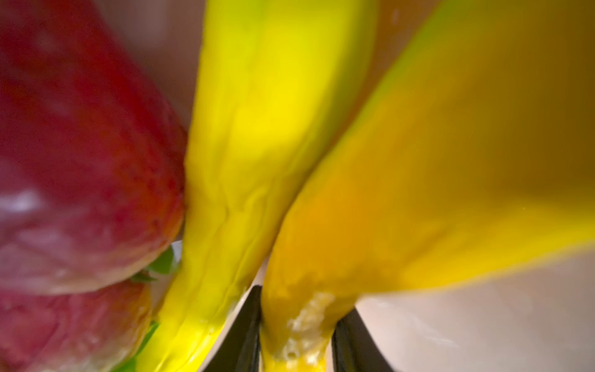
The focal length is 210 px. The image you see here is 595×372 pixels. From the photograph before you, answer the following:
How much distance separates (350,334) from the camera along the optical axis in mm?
63

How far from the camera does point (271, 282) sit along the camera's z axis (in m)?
0.077

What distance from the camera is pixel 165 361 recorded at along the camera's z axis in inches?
3.49

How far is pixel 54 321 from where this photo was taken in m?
0.058

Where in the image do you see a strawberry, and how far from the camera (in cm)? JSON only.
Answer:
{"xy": [64, 328], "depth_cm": 6.0}

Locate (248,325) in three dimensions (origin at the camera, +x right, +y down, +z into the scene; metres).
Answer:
(-0.015, 0.043, 0.067)

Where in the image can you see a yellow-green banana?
(264, 128)

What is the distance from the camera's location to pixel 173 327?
8.8 centimetres

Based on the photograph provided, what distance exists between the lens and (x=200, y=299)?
0.085 metres

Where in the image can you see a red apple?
[80, 145]

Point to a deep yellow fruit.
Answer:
(418, 176)

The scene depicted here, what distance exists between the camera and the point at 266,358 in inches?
3.04

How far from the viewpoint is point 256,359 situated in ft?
0.213
